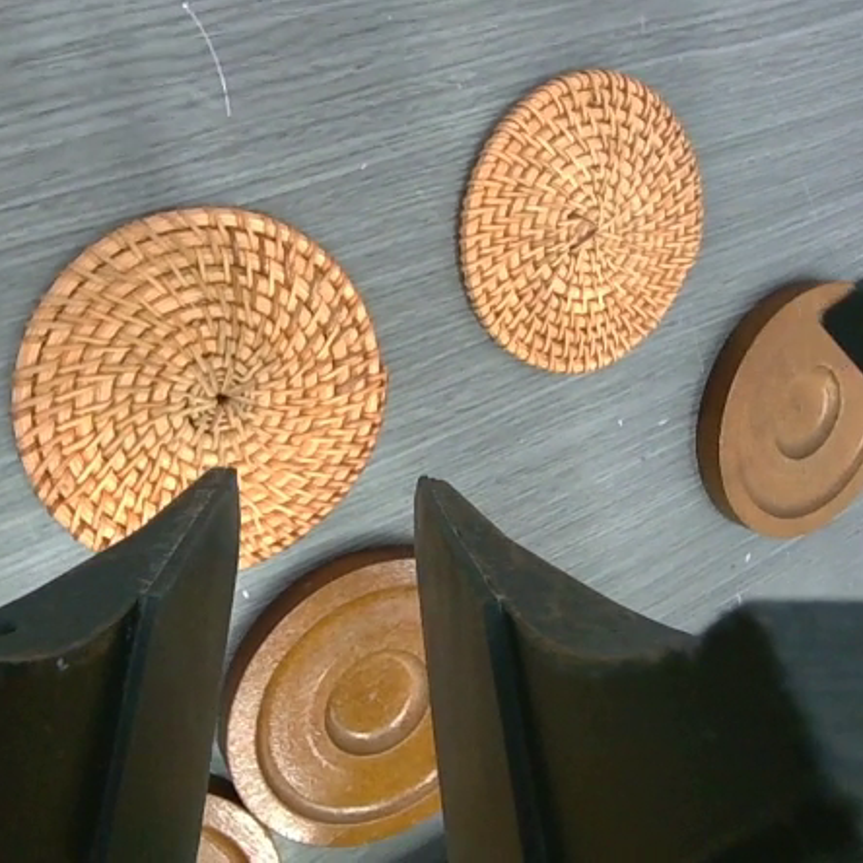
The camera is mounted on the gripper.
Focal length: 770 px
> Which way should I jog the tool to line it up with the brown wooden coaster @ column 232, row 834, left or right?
Left
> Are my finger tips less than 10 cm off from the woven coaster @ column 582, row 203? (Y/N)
N
